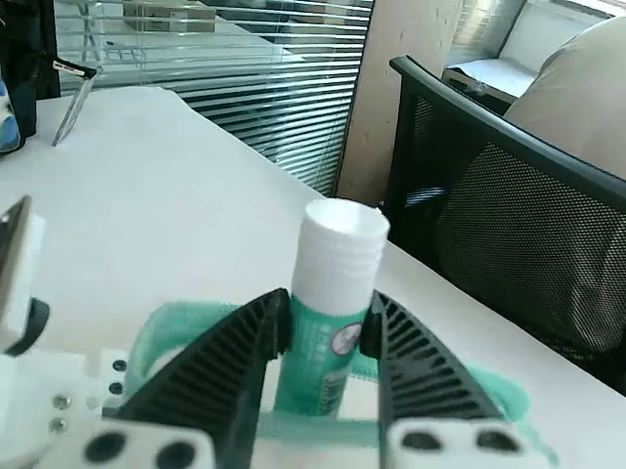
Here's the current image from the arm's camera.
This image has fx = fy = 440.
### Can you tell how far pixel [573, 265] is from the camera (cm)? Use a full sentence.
The distance from the camera to pixel [573, 265] is 53.7cm.

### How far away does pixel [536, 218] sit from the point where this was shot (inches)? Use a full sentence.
Seen from the camera, pixel [536, 218] lies at a depth of 21.8in.

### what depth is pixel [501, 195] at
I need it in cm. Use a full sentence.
Pixel [501, 195] sits 58.0cm from the camera.

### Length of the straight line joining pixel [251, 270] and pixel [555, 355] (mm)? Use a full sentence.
The real-world distance between pixel [251, 270] and pixel [555, 355] is approximately 321mm.

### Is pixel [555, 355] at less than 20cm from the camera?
no

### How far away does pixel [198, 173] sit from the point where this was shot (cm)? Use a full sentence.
The estimated depth of pixel [198, 173] from the camera is 52.0cm.

